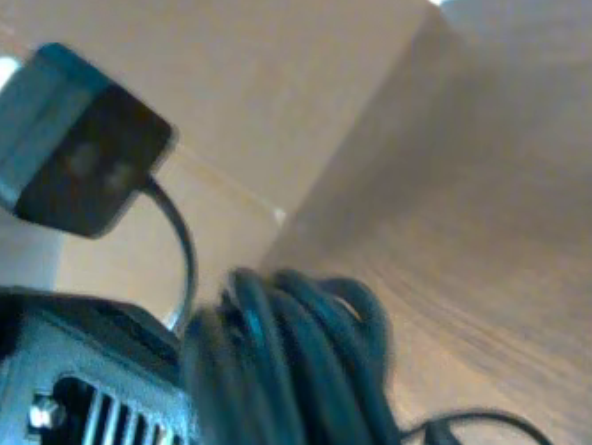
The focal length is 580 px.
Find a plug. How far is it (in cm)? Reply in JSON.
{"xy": [64, 148], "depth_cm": 14.8}
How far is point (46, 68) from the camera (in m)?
0.150
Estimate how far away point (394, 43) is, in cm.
90.2
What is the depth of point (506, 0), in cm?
71.8
